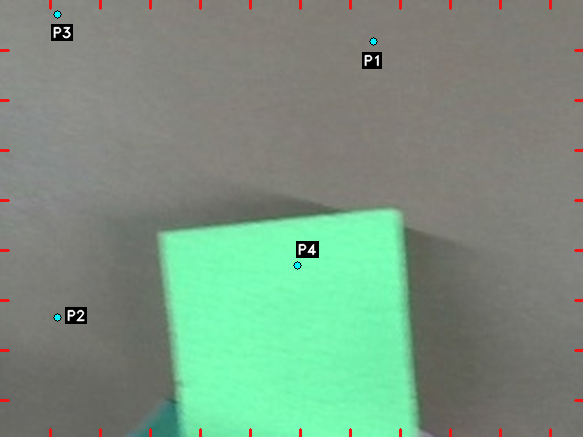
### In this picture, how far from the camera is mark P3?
About 0.286 metres.

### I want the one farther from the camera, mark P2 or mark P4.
Mark P2 lies farther out.

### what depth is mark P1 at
Somewhere near 0.282 metres.

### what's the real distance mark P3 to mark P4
Roughly 0.127 metres.

